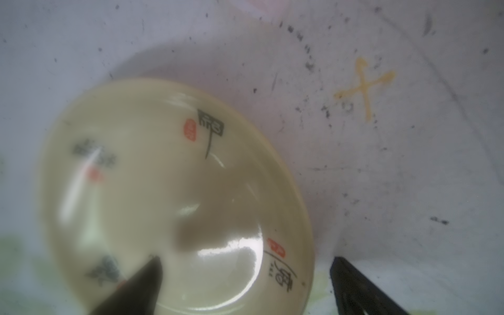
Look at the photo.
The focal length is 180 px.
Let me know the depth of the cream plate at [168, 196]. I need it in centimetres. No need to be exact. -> 10 cm.
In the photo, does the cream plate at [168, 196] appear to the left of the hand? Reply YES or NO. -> YES.
